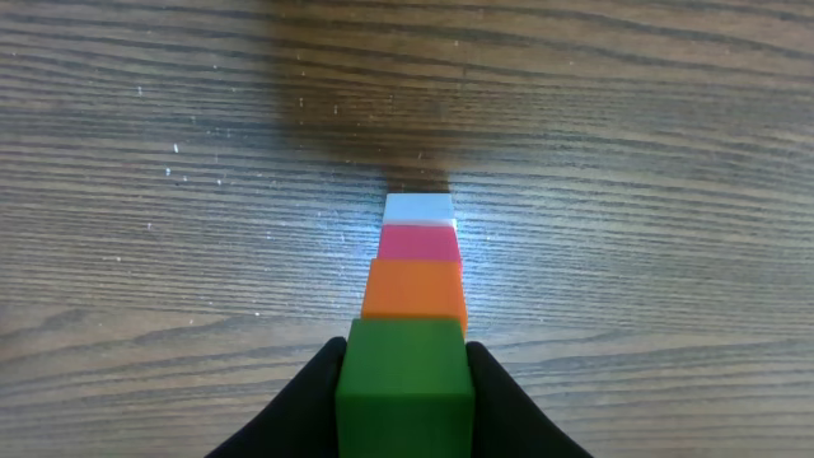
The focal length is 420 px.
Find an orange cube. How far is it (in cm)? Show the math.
Pixel: (413, 286)
Edges: (367, 282), (463, 298)
Size in the image = √((463 - 367)² + (298 - 282)²) = 97 px
Real size ≈ 2.5 cm
Depth = focal length · real size / size in the image = 420 · 2.5 / 97 = 10.8 cm
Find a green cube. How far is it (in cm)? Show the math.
Pixel: (405, 392)
Edges: (337, 388), (472, 388)
Size in the image = 472 - 337 = 135 px
Real size ≈ 2.6 cm
Depth = focal length · real size / size in the image = 420 · 2.6 / 135 = 8.1 cm
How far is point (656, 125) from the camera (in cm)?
15.6
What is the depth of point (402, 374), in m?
0.082
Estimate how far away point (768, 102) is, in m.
0.152
